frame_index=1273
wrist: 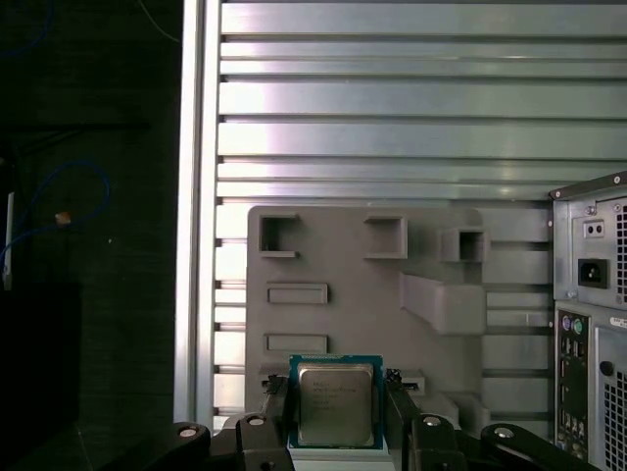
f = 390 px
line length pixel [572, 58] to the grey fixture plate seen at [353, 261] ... 29 cm
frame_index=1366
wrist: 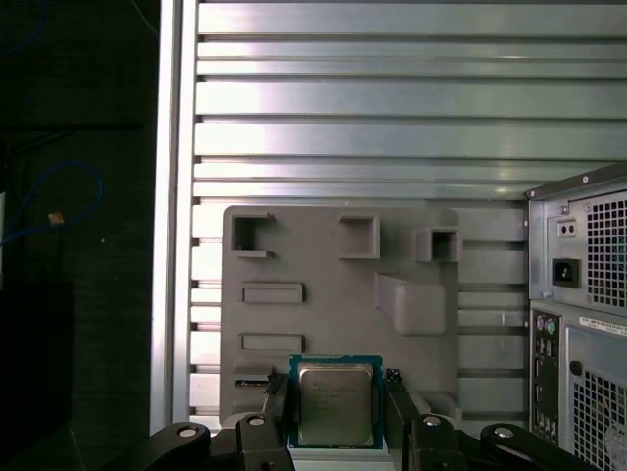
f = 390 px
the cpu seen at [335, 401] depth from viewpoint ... 14 cm
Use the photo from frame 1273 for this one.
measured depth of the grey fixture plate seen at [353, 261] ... 36 cm
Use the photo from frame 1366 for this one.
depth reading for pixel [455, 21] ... 37 cm
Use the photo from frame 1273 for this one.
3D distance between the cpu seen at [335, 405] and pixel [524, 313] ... 29 cm
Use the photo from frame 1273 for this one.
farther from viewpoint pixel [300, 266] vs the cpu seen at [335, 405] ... pixel [300, 266]
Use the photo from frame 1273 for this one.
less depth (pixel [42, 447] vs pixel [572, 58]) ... pixel [572, 58]
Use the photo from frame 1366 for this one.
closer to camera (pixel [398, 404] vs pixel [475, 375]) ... pixel [398, 404]
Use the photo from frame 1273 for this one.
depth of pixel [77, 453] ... 120 cm
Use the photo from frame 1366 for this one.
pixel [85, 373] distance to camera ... 121 cm
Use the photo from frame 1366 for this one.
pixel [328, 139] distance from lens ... 37 cm
